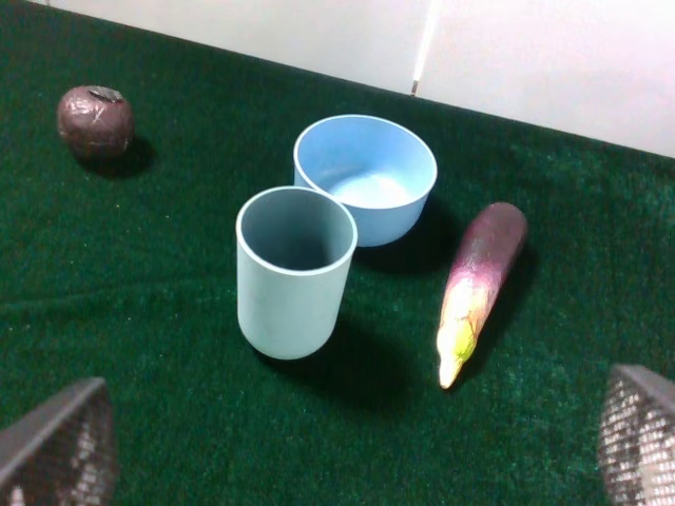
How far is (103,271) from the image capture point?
0.464m

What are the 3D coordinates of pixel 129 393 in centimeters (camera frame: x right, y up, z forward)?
(-13.2, -8.7, 40.5)

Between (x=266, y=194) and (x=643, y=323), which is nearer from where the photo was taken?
(x=266, y=194)

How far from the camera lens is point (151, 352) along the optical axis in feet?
1.397

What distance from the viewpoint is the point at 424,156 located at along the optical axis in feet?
1.721

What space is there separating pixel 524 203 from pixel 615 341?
0.154m

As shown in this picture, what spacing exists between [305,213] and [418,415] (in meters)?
0.151

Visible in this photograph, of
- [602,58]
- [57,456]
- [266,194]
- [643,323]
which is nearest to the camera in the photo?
[57,456]

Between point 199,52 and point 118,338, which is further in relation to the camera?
point 199,52

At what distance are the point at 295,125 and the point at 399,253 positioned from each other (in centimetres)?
18.4

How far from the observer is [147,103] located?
0.614 m

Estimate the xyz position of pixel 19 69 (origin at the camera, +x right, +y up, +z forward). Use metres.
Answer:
(-0.306, 0.177, 0.620)

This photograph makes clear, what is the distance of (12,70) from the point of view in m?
0.618

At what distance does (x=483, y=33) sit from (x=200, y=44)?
11.78 inches

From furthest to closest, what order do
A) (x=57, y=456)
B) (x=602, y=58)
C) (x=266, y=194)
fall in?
(x=602, y=58)
(x=266, y=194)
(x=57, y=456)

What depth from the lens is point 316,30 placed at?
67.4cm

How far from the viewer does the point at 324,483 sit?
1.249 ft

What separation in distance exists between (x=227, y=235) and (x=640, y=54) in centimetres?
43.5

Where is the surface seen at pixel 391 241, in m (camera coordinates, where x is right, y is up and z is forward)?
(0.042, 0.010, 0.516)

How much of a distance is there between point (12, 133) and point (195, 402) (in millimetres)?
310

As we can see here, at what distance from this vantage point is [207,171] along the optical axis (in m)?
0.556

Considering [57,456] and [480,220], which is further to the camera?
[480,220]

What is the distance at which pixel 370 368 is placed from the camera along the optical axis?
1.434 ft
